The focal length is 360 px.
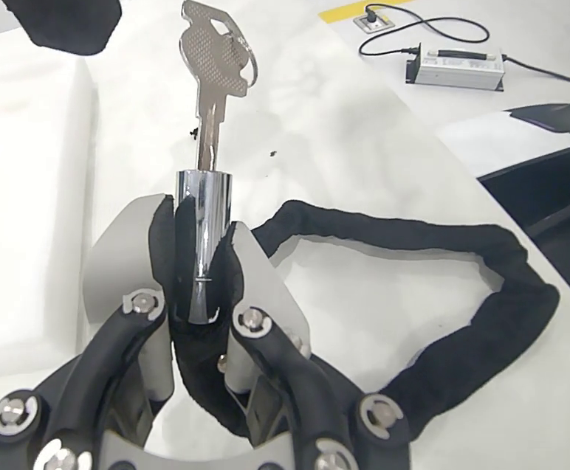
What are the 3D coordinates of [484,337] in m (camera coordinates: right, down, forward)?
(0.103, 0.054, 0.209)

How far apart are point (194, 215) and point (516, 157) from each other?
64.6 cm

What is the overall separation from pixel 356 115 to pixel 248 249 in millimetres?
256

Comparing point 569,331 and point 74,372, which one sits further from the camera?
point 569,331

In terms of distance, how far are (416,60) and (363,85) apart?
1107mm

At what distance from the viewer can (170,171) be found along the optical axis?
284 millimetres

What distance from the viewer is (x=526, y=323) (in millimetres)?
213

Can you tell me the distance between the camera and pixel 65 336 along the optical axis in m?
0.19

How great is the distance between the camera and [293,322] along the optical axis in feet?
0.31

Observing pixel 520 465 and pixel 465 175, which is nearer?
pixel 520 465

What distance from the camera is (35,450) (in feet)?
0.19

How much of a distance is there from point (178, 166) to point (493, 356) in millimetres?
243

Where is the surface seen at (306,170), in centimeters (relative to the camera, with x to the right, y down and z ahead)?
(1.7, -5.1, 29.0)

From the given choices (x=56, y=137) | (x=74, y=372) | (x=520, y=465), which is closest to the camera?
(x=74, y=372)

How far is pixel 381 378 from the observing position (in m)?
0.21

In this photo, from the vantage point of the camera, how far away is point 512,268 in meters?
0.23

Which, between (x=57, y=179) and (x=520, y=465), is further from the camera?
(x=57, y=179)

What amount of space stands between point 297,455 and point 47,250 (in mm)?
198

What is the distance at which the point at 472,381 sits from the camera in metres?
0.20

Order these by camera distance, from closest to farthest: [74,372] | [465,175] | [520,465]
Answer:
[74,372]
[520,465]
[465,175]

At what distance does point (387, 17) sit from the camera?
1.55m

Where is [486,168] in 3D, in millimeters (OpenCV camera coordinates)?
(301, -101, 606)

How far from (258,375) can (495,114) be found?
0.79 metres
